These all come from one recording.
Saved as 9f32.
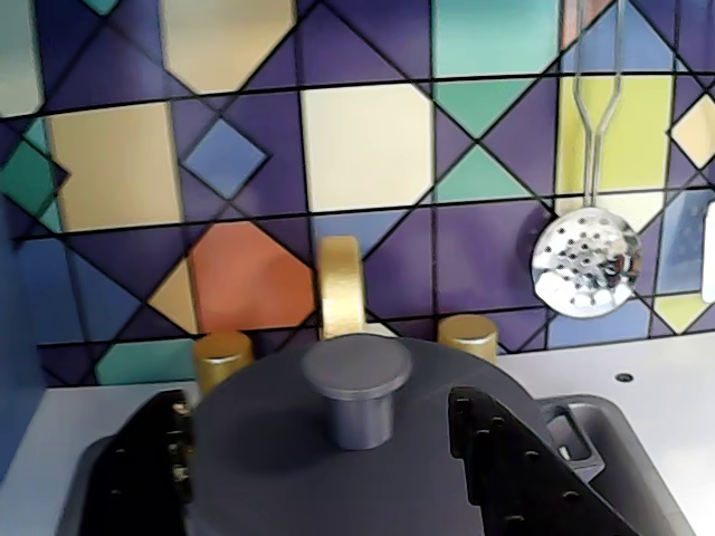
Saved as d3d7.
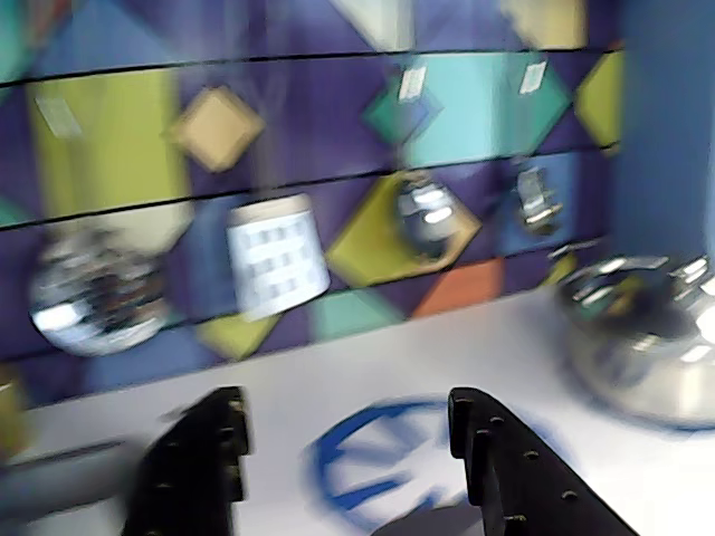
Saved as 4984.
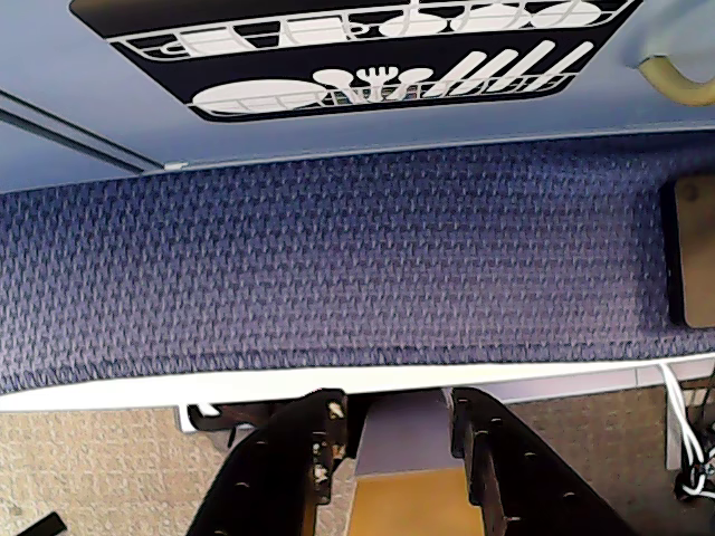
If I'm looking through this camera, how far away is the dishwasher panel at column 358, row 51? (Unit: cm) 19.3
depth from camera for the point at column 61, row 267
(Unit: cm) 34.6
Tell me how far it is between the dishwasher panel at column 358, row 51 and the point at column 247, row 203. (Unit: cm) 16.5
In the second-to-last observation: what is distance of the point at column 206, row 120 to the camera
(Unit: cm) 30.8
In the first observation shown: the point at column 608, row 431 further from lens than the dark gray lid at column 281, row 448 Yep
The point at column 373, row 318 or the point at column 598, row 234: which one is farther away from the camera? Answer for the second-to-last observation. point at column 598, row 234
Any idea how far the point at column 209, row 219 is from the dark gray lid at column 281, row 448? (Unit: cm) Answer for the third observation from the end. 16.8
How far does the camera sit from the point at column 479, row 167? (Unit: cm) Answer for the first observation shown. 33.0
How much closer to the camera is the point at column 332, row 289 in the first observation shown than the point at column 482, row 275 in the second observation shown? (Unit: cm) 13.7
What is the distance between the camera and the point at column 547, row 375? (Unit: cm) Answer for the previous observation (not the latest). 33.7
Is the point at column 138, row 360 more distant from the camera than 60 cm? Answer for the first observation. Nope
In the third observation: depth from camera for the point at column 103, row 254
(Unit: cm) 34.6
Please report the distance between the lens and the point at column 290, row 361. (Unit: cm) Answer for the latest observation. 35.2
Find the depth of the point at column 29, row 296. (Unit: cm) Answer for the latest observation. 34.8
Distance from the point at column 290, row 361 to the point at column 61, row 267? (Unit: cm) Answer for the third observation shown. 12.0
